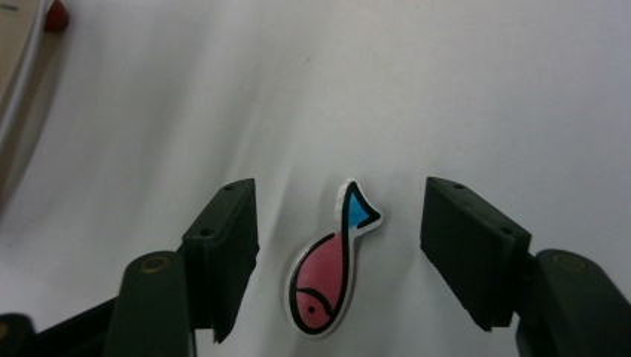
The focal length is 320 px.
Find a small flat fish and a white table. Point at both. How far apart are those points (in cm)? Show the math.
Small flat fish: pixel (328, 274), depth: about 11.1 cm
White table: pixel (447, 89), depth: about 12.0 cm
Offset across the image: about 8.0 cm
Depth offset = 12.0 - 11.1 = 0.9 cm
Straight-line distance = sqrt(offset across the image^2 + depth offset^2) = sqrt(8.0^2 + 0.9^2) = 8.1 cm
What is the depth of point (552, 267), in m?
0.063
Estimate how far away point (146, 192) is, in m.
0.130
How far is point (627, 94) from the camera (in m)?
0.111
